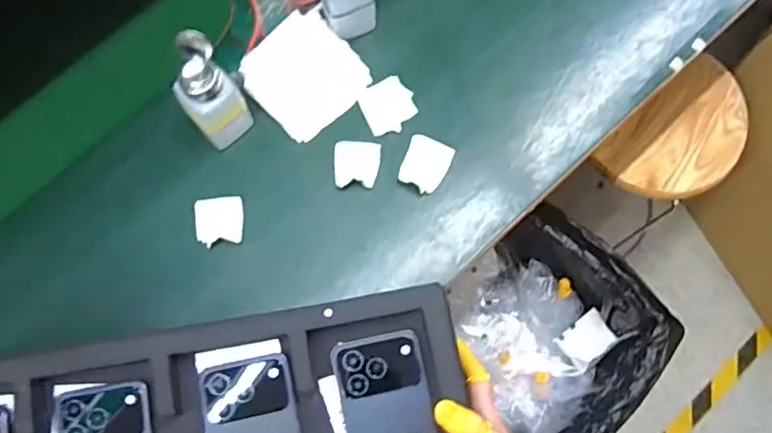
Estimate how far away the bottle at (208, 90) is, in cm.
57.4
